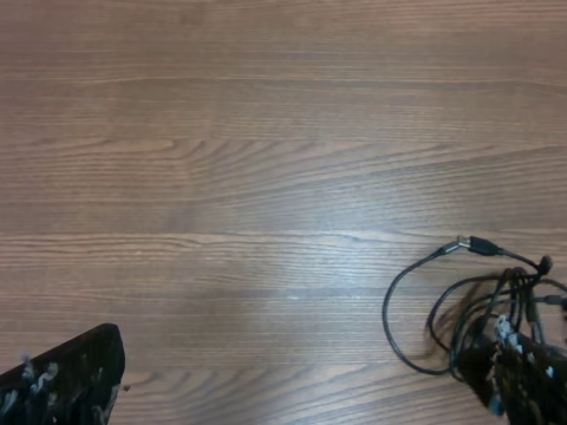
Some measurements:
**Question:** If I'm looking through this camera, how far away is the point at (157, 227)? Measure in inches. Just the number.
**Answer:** 19.3

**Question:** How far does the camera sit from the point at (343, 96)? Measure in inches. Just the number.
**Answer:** 20.8

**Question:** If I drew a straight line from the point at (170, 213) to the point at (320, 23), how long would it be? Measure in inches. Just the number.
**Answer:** 13.5

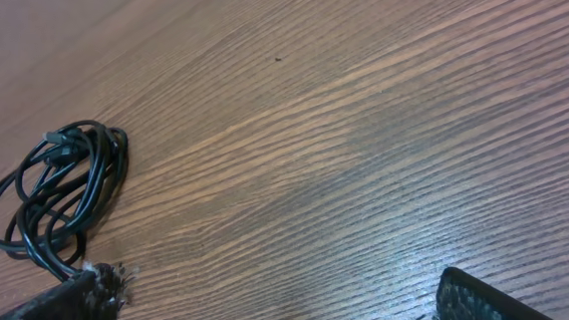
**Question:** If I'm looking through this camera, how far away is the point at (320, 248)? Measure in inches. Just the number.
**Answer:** 6.5

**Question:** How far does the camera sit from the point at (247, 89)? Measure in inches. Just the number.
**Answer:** 10.1

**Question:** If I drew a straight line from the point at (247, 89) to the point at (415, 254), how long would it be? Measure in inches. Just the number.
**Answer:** 6.8

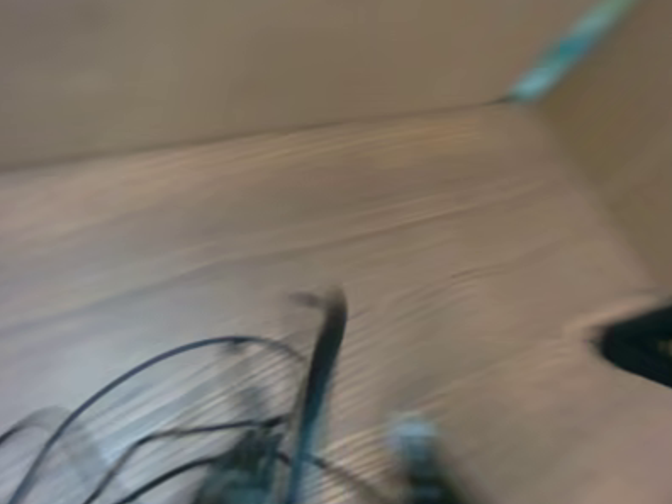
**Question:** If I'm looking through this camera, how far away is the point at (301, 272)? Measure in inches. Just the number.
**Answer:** 24.7

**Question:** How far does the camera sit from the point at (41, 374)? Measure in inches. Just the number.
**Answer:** 18.8

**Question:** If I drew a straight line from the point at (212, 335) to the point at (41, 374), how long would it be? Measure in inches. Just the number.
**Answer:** 6.1

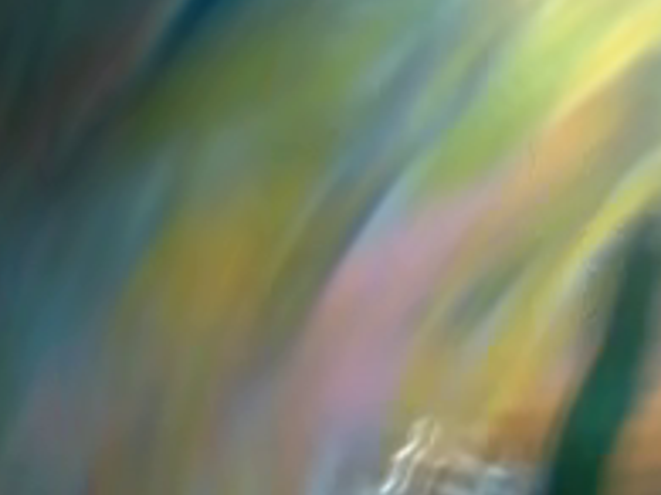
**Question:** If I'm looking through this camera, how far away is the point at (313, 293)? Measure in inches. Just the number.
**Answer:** 43.5

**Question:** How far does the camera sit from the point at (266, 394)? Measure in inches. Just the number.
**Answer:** 43.8

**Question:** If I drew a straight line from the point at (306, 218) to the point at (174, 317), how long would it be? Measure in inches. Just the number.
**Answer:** 8.9

